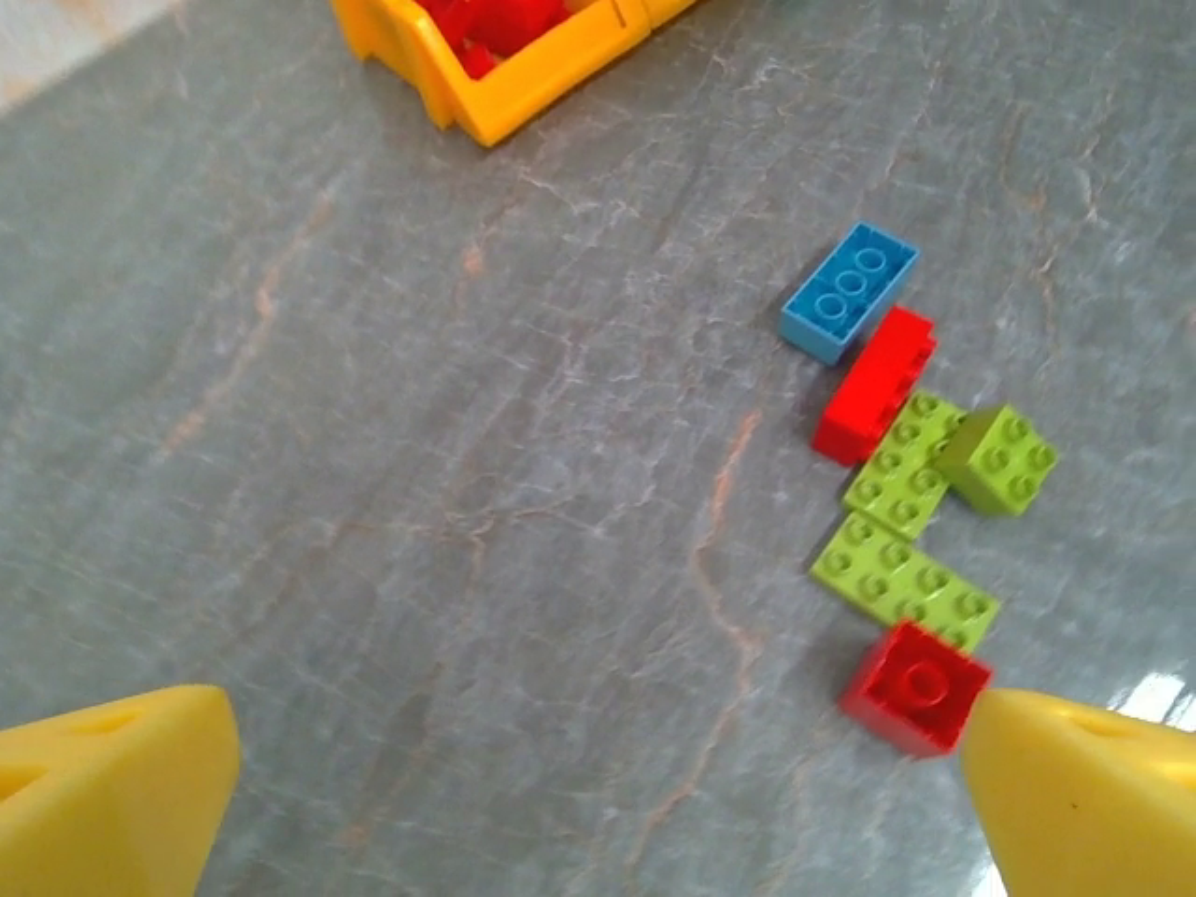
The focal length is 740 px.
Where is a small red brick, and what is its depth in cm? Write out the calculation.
Location: (912, 686)
Edges: (889, 738), (948, 643)
Size in the image = sqrt((948 - 889)^2 + (738 - 643)^2) = 112 px
True size ≈ 3.9 cm
Depth = focal length * true size / size in the image = 740 * 3.9 / 112 = 25.8 cm
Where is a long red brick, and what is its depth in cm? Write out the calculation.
Location: (875, 384)
Edges: (831, 458), (920, 314)
Size in the image = sqrt((920 - 831)^2 + (458 - 314)^2) = 169 px
True size ≈ 7.1 cm
Depth = focal length * true size / size in the image = 740 * 7.1 / 169 = 31.1 cm
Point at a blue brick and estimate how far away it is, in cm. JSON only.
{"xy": [849, 292], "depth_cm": 32.8}
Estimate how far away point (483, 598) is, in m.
0.307
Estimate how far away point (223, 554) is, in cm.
32.9
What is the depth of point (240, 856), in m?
0.274
